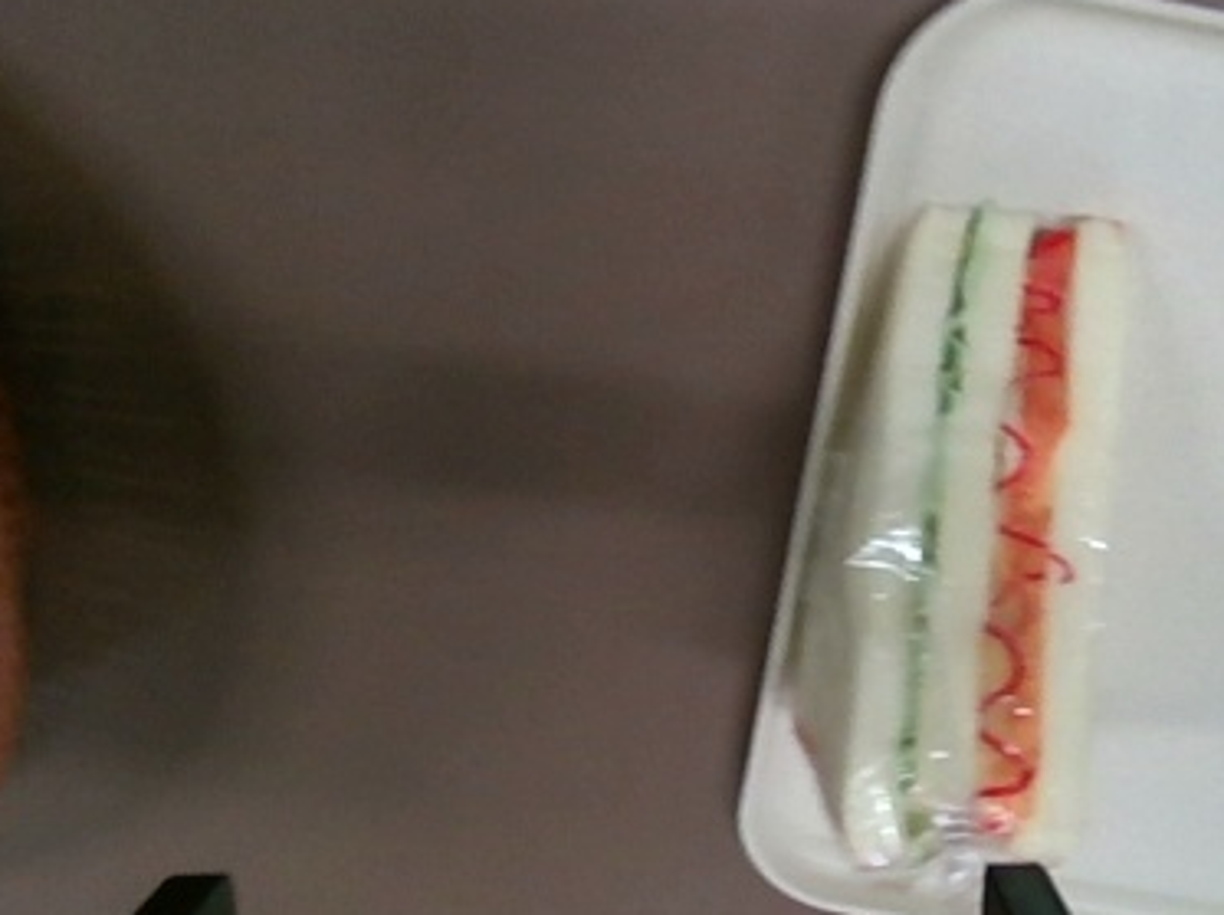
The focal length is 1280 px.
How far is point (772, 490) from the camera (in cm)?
33.7
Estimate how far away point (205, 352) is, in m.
0.329
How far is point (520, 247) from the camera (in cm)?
31.3
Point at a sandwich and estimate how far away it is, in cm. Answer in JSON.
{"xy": [992, 539], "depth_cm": 27.0}
